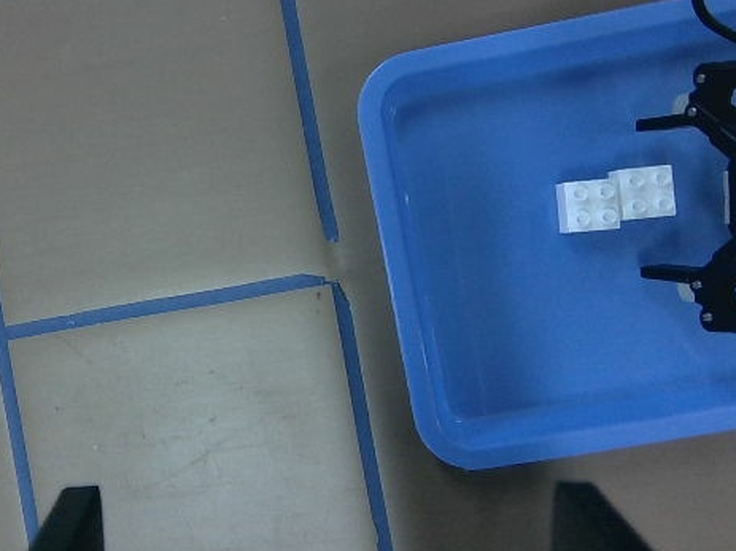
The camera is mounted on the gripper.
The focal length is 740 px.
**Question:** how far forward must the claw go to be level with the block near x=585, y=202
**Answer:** 31.1 centimetres.

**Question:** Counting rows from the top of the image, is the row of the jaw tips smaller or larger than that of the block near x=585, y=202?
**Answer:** Larger.

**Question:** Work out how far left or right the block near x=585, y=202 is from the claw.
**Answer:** Right 18.5 centimetres.

